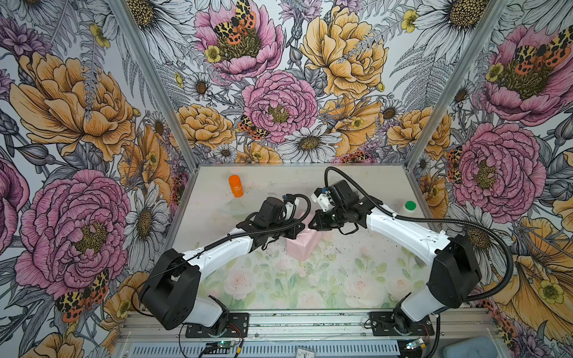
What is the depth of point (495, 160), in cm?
75.9
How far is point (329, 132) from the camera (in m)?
1.138
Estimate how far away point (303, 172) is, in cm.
123.0
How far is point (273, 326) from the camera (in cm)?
76.5
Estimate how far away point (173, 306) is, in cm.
42.3
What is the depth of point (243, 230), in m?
0.615
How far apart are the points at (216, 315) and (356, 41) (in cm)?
101.9
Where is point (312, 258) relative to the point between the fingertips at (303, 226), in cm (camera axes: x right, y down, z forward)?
3.6, 13.8, 6.0
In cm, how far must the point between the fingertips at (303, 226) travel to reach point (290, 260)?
16.1
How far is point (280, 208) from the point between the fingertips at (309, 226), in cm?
18.8
